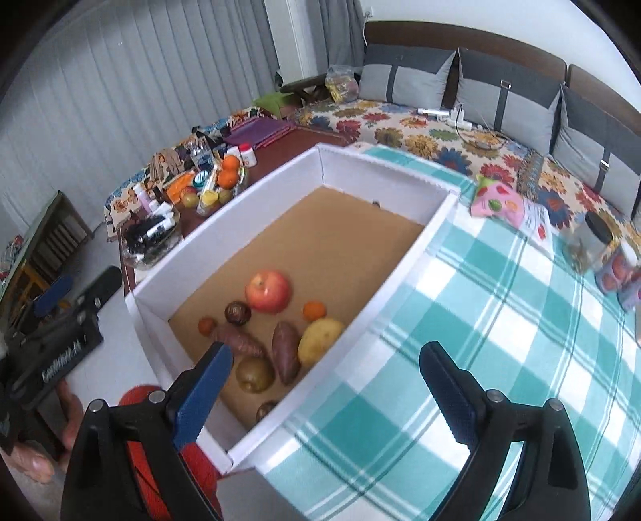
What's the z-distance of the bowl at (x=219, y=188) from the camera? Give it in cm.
roughly 67.0 cm
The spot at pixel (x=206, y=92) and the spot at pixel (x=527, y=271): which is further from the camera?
the spot at pixel (x=206, y=92)
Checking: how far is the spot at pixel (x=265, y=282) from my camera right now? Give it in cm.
roughly 34.0 cm
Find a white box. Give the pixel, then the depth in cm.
(x=408, y=259), 27.8 cm
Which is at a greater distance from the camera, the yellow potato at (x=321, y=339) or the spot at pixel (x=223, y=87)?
the spot at pixel (x=223, y=87)
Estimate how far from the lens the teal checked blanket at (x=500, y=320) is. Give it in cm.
roughly 30.7 cm
